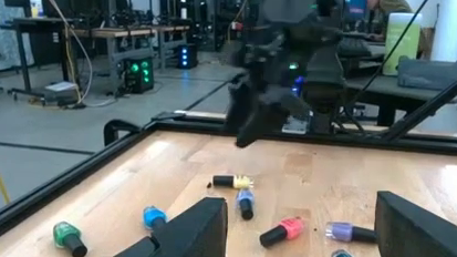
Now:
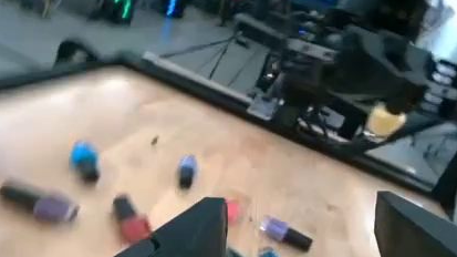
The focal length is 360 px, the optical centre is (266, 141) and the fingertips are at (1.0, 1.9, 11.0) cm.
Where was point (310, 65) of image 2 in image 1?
[325, 72]
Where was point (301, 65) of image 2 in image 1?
[315, 75]
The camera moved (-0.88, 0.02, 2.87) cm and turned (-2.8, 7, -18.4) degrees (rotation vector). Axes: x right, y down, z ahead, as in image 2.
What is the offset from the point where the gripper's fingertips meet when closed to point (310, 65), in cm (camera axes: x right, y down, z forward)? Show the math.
In image 1: (325, 72)
Lens distortion: small
Corrected for the turn = (325, 72) rotated by (2.8, -7, 18.4) degrees = (303, 70)
Disparity in x = 303 - 310 = -7 px, too small to triangulate
Depth: about 33.2 cm
Right of the camera = (x - centre x) * depth / focal length = (310 - 266) * 33.2 / 360 = 4.1 cm
Down from the camera = (y - centre y) * depth / focal length = (65 - 141) * 33.2 / 360 = -7.0 cm
From the fingertips = (right, down, depth) - fingertips = (4.1, -7.0, 33.2) - (1.0, 1.9, 11.0) = (3.1, -8.9, 22.2) cm
Between the fingers? no
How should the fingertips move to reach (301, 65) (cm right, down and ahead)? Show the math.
In image 1: (315, 75)
Lens distortion: small
Corrected for the turn = (315, 75) rotated by (2.8, -7, 18.4) degrees = (293, 70)
Disparity in x = 293 - 301 = -8 px, too small to triangulate
Depth: about 33.1 cm
Right of the camera = (x - centre x) * depth / focal length = (301 - 266) * 33.1 / 360 = 3.2 cm
Down from the camera = (y - centre y) * depth / focal length = (65 - 141) * 33.1 / 360 = -7.0 cm
From the fingertips = (right, down, depth) - fingertips = (3.2, -7.0, 33.1) - (1.0, 1.9, 11.0) = (2.2, -8.9, 22.1) cm
Between the fingers? no
